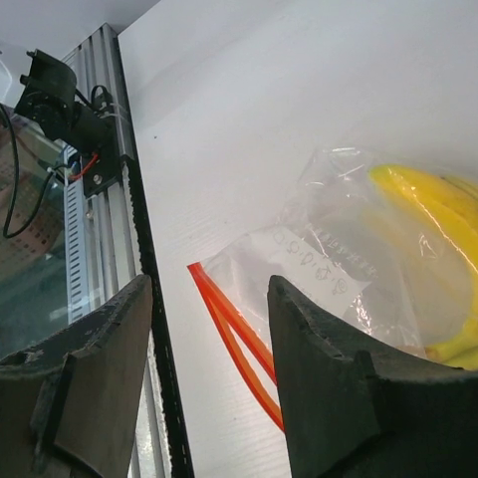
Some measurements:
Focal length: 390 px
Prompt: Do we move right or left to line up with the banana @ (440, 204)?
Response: Right.

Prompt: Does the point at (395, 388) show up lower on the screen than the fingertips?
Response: Yes.

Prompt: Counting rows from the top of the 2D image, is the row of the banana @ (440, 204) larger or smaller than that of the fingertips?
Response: Smaller.

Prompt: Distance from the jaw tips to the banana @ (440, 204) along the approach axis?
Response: 10.3 cm.

